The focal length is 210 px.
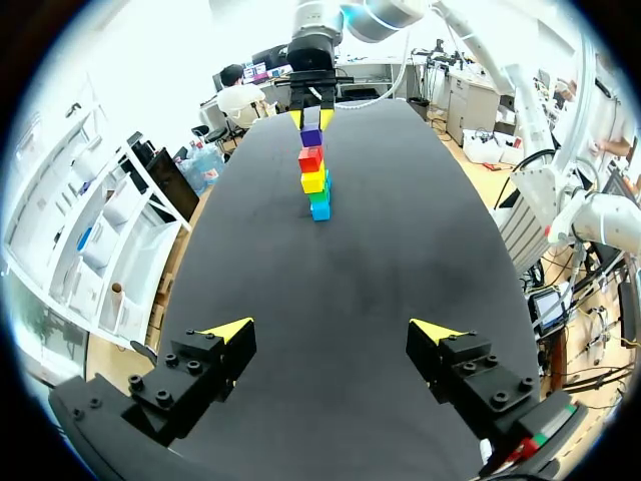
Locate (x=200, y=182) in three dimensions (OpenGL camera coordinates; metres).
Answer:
(-1.393, 0.678, -1.897)

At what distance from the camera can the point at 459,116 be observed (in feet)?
4.970

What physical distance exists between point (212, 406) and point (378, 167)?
58.7 cm

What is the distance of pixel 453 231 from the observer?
13.20 inches

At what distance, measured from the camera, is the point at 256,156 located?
601 mm

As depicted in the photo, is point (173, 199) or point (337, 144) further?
point (173, 199)

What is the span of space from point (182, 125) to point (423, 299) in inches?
119.75

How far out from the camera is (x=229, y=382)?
66 mm

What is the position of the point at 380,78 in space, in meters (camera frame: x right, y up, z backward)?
(0.678, 2.265, -2.140)

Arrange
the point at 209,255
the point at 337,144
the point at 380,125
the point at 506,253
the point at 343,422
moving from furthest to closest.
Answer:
the point at 380,125 > the point at 337,144 > the point at 209,255 > the point at 506,253 > the point at 343,422

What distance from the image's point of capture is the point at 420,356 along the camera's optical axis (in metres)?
0.088

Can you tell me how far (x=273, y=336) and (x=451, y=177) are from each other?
1.589 feet

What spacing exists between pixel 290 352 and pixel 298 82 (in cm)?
43.3

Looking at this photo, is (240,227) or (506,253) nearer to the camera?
(506,253)

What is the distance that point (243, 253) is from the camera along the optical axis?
0.388 metres

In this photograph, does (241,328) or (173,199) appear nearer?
(241,328)

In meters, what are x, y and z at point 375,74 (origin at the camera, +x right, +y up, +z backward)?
(0.616, 2.343, -2.139)

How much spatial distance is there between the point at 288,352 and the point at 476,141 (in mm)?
2127

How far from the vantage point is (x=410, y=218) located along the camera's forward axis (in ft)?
1.206

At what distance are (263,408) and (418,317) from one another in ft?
0.850

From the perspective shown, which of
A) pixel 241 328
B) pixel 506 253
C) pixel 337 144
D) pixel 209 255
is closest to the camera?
pixel 241 328

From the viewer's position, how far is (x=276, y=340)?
0.935ft

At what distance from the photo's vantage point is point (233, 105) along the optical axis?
1592 mm
